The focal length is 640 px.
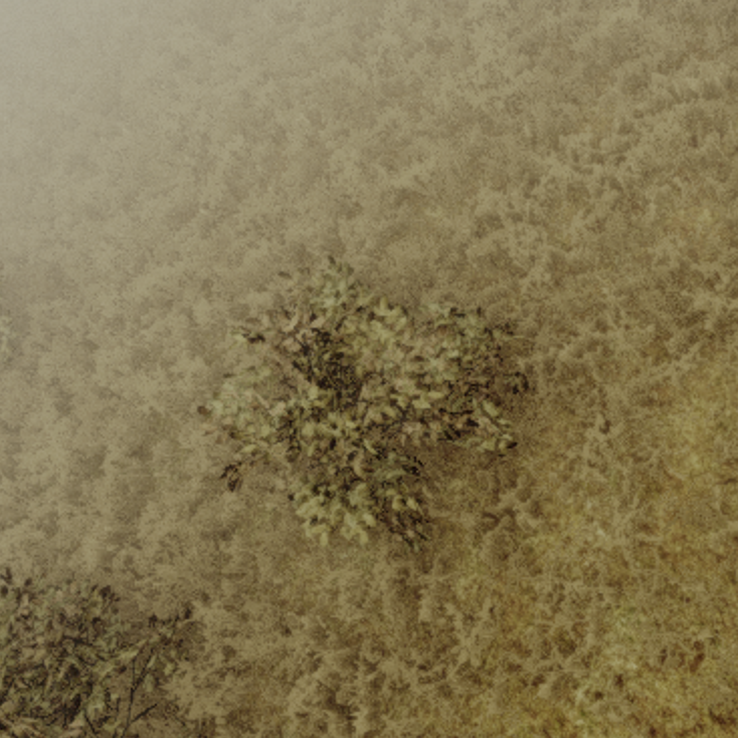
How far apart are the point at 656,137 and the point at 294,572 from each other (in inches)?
230

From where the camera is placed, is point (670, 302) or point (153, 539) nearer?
point (670, 302)

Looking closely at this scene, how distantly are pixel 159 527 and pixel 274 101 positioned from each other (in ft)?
21.0

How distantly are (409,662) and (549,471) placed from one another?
6.77 feet

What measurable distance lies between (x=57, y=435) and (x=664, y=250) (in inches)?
318

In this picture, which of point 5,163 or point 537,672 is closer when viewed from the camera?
point 537,672

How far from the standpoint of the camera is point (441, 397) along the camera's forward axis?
16.3ft

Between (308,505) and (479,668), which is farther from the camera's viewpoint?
(479,668)

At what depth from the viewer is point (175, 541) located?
780 cm

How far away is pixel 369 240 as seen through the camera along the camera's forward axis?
7.95 meters

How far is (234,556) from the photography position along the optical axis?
729 centimetres

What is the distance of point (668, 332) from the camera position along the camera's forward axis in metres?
5.76

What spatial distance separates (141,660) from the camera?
7.28 meters

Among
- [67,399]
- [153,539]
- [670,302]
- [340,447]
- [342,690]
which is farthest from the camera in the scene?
[67,399]

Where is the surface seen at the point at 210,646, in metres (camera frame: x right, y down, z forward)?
(-1.47, 2.62, 6.99)

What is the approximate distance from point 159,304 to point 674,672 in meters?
7.80

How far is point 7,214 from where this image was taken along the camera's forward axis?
12.8 meters

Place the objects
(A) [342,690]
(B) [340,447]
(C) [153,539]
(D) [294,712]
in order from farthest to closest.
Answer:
(C) [153,539]
(D) [294,712]
(A) [342,690]
(B) [340,447]

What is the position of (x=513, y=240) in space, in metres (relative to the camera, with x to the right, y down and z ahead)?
(1.56, -1.39, 6.63)

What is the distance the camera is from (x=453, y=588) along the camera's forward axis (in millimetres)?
6172

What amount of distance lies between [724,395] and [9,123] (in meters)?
15.4

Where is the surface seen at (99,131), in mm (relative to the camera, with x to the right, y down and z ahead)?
(-4939, -4488, 12243)

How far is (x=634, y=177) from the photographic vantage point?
6.36m
